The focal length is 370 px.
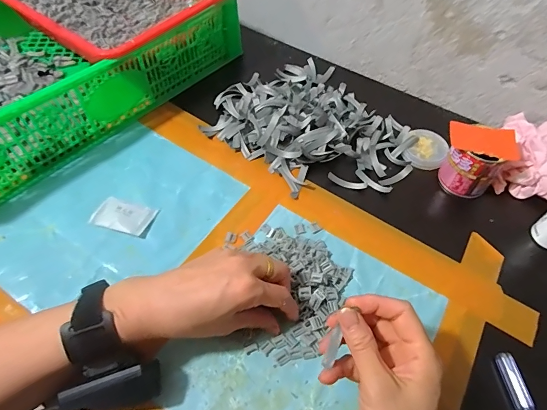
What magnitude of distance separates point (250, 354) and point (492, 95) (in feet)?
1.60

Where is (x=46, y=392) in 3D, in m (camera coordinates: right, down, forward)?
(-0.175, 0.146, 0.303)

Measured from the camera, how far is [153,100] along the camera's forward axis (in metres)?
0.55

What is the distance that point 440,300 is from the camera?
379 millimetres

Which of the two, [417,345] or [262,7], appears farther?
[262,7]

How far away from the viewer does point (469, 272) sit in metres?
0.40

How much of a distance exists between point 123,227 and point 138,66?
218mm

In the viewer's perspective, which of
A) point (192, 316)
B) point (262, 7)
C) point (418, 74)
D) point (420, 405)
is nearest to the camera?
point (420, 405)

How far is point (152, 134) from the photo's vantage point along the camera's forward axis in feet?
1.70

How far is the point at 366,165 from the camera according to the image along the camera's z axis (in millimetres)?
490

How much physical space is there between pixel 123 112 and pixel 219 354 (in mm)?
354

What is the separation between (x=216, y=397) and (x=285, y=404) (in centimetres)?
6.1

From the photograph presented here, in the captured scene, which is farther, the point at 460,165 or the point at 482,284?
the point at 460,165

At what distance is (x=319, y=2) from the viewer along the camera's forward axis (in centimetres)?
58.7

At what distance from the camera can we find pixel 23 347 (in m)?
0.30

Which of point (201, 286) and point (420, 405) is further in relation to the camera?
point (201, 286)

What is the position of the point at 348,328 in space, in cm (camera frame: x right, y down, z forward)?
(5.8, 9.5, 27.8)

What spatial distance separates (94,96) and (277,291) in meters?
0.34

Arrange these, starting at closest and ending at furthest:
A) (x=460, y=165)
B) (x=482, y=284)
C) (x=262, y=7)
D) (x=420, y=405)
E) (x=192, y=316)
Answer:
(x=420, y=405) < (x=192, y=316) < (x=482, y=284) < (x=460, y=165) < (x=262, y=7)

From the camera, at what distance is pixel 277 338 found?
14.06 inches

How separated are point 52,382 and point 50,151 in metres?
0.28

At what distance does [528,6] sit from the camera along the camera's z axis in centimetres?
42.2

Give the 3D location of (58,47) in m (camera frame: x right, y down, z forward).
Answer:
(-0.334, -0.248, 0.608)
